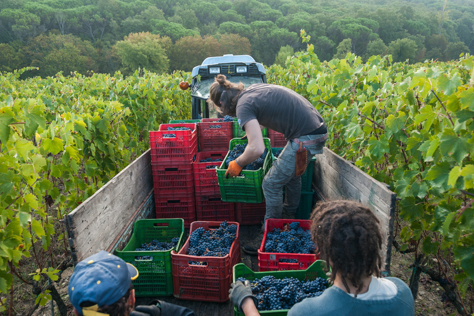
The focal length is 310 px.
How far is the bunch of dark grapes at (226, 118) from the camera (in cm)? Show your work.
Edges: (218, 118), (233, 118)
Real size ~ 23.6 cm
Apparent size = 233 - 218 = 15 px
Distance = focal length * real size / apparent size = 310 * 23.6 / 15 = 487.7 cm
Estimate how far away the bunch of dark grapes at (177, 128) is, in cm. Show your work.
Edges: (166, 129), (190, 128)
Real size ~ 34.1 cm
Apparent size = sqrt((190 - 166)**2 + (129 - 128)**2) = 24 px
Distance = focal length * real size / apparent size = 310 * 34.1 / 24 = 440.5 cm
